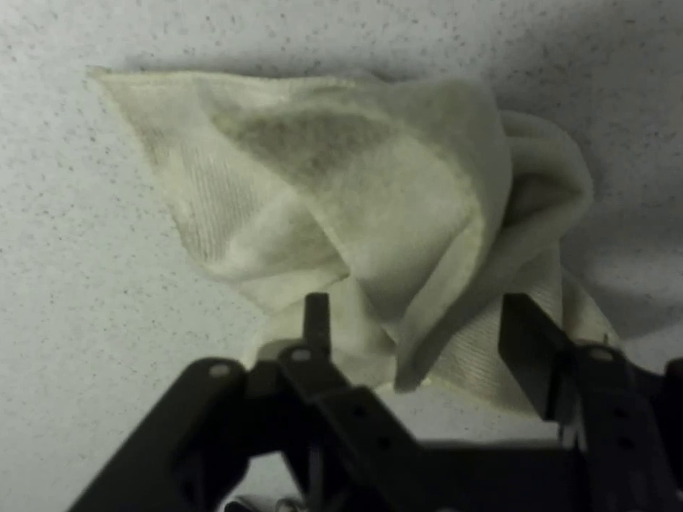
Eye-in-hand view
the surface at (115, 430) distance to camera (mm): 318
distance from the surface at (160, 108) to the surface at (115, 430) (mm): 217
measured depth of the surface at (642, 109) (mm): 190
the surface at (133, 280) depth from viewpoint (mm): 248
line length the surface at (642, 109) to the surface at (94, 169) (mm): 208
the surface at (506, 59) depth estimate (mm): 182
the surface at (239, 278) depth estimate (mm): 228
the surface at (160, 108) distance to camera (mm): 193
